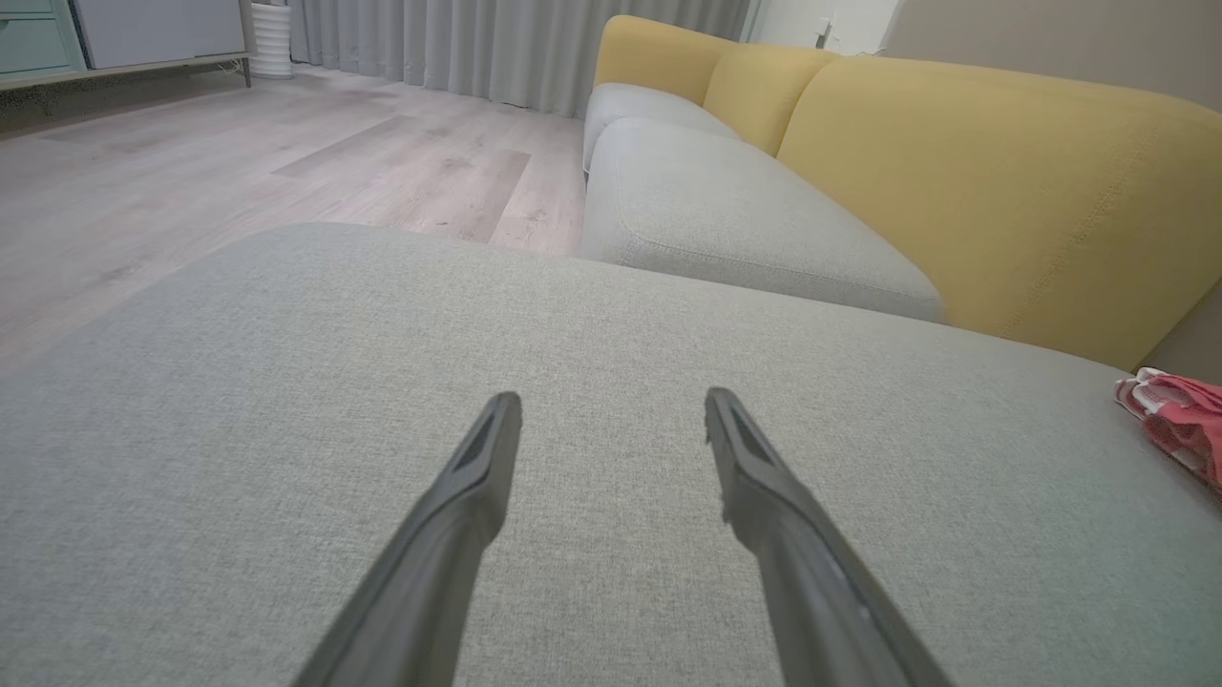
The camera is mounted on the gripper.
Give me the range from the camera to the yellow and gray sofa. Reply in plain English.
The camera is 60.3 cm from the yellow and gray sofa.
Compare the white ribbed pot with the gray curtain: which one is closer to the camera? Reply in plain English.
That would be the white ribbed pot.
